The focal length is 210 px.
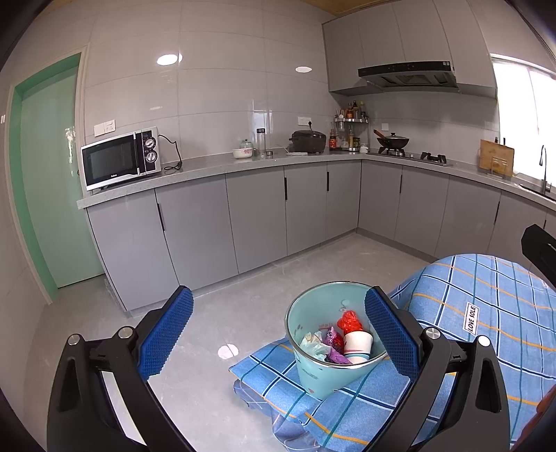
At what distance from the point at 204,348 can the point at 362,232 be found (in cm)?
168.1

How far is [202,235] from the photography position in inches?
45.31

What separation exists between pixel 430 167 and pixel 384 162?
419 mm

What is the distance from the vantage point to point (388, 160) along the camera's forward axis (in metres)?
1.50

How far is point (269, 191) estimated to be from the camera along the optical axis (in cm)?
131.1

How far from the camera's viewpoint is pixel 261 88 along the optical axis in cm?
159.9

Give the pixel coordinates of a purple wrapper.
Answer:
(334, 342)

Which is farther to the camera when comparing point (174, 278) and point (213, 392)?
point (174, 278)

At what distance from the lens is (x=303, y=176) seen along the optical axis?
143.0 centimetres

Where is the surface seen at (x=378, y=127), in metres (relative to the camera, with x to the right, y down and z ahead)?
(1.099, -1.120, 1.989)

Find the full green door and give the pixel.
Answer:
(52, 174)

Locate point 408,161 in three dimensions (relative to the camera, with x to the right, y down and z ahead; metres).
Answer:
(0.986, -0.507, 1.351)

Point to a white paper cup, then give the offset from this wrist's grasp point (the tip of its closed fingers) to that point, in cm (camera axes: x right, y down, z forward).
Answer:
(358, 342), offset (17.2, 20.9, 26.0)

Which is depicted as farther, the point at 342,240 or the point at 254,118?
the point at 342,240

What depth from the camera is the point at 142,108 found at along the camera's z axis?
3.773ft

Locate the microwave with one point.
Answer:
[120,158]

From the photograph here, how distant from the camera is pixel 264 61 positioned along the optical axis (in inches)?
59.53

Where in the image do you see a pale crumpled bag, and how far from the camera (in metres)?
[313, 344], 0.362 metres

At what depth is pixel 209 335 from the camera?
1.00m

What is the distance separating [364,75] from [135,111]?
190.7cm

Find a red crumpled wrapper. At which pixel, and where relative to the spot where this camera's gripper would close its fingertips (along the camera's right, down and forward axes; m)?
(350, 322), offset (0.162, 0.174, 0.301)

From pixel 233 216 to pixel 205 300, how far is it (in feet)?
1.86

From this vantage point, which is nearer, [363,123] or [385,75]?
[385,75]
